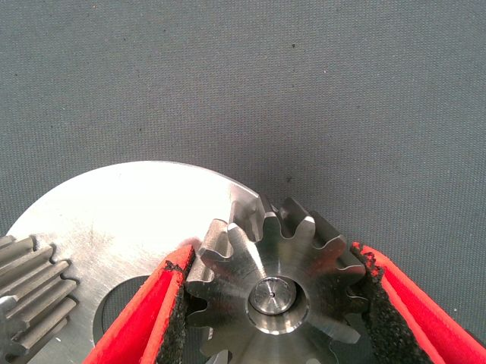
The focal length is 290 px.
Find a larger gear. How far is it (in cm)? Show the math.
Pixel: (274, 272)
Endpoints: (187, 280), (357, 280)
Apparent size = 357 - 187 = 170 px
Real size ≈ 4.5 cm
Distance = focal length · real size / apparent size = 290 · 4.5 / 170 = 7.7 cm
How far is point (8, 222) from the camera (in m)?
0.11
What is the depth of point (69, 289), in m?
0.10
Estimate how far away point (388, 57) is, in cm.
10.8
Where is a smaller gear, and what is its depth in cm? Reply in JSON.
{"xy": [36, 305], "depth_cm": 9.2}
